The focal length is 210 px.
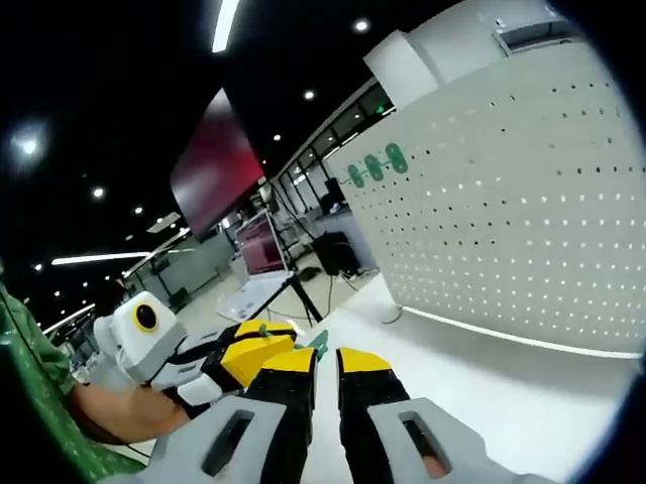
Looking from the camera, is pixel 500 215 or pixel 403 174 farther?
pixel 403 174

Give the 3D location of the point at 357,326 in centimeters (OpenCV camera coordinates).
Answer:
(7.6, 18.7, 49.5)

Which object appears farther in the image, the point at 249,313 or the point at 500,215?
the point at 249,313

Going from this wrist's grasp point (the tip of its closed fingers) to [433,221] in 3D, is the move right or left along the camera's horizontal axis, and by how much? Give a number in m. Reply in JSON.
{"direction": "right", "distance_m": 0.139}

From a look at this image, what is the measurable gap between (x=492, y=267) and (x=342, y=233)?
2.44 meters

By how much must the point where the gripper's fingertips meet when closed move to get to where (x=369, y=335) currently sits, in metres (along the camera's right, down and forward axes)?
(0.085, 0.135, 0.314)

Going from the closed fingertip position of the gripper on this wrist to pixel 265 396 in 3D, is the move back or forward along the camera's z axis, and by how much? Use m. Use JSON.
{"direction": "back", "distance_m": 0.070}

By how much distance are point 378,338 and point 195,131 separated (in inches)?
33.63

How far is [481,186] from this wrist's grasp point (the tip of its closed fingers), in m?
0.21

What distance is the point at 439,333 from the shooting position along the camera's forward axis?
339mm

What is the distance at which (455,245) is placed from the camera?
25.9 cm

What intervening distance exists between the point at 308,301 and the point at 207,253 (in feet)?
18.52

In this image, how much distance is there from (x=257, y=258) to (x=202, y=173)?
412mm

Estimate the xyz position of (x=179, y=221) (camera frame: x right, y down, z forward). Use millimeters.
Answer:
(-4197, -809, 4992)

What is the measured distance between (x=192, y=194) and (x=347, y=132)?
13.152ft

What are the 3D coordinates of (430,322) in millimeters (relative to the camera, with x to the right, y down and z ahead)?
(210, 147, 378)

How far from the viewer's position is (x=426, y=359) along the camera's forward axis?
1.000 ft

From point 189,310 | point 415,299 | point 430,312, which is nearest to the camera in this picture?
point 430,312

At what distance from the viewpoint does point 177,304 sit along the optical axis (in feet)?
16.34

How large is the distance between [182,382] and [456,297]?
377mm

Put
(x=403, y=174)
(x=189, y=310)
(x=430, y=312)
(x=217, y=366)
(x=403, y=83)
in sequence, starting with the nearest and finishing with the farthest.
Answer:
(x=217, y=366), (x=403, y=174), (x=430, y=312), (x=403, y=83), (x=189, y=310)

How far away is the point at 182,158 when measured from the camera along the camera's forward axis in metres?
0.67

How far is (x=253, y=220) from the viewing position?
78.6 cm

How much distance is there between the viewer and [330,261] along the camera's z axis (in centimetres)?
280.2

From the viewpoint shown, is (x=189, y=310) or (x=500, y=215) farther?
(x=189, y=310)

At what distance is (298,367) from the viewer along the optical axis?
82 millimetres

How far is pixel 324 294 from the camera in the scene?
2.64m
